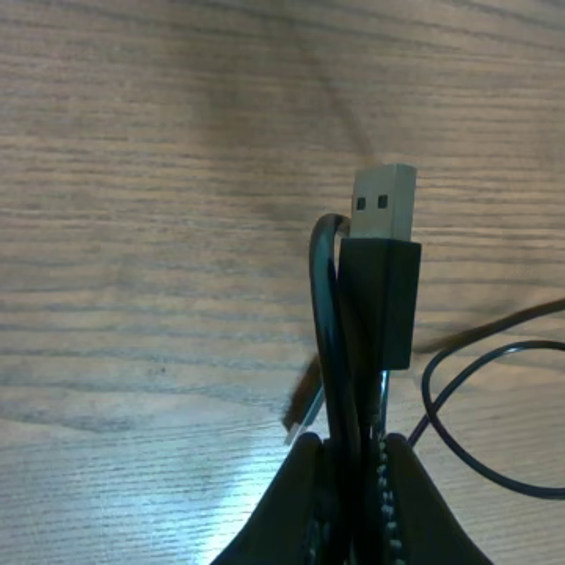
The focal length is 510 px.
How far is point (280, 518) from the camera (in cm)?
6.4
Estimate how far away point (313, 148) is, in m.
0.263
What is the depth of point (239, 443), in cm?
26.0
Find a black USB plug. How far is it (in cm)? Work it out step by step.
Pixel: (380, 256)
Opposite edges: (373, 366), (385, 165)
Size in the image = √((385 - 373)² + (366 - 165)²) = 201 px
Real size ≈ 3.5 cm
Distance = focal length · real size / size in the image = 510 · 3.5 / 201 = 8.9 cm
